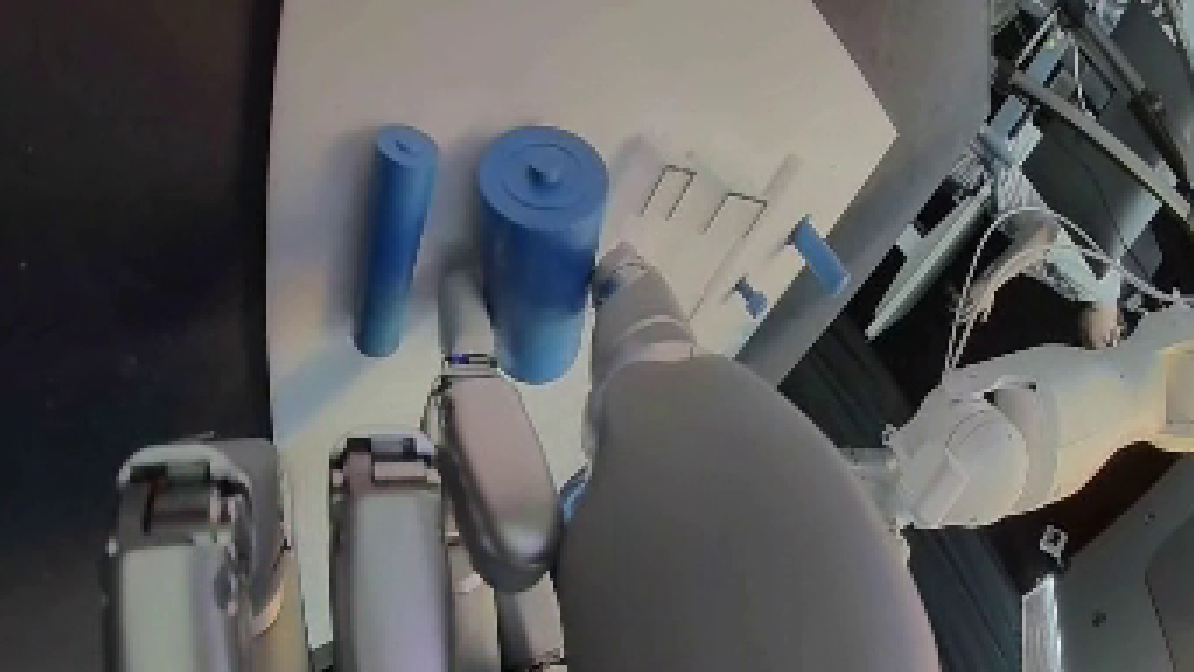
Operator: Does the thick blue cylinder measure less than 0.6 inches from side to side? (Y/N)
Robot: N
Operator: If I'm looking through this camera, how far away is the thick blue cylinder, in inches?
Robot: 4.2 inches
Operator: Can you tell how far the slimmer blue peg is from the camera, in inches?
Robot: 3.9 inches
